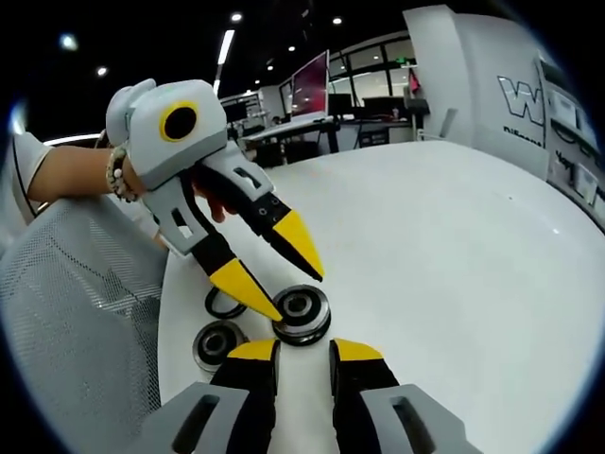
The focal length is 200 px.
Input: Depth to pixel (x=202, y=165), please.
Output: About 13.2 centimetres
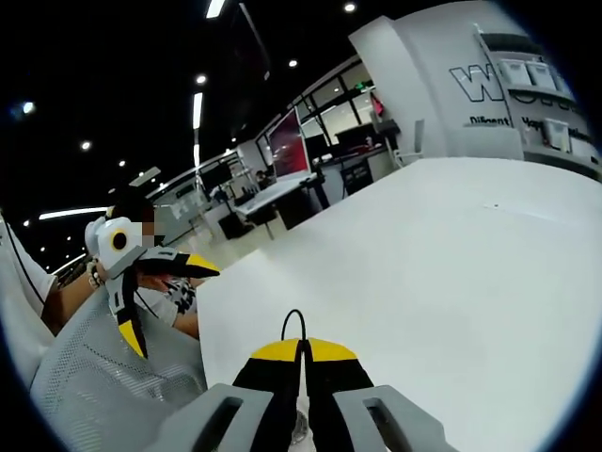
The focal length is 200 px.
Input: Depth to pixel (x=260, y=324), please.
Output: About 26.6 centimetres
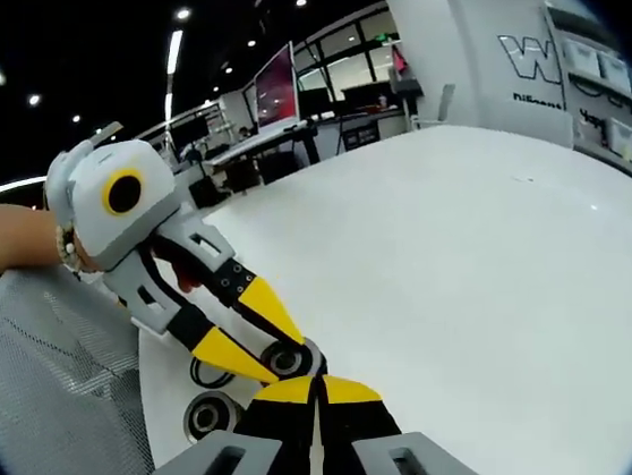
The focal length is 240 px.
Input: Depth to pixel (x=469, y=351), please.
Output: About 11.6 centimetres
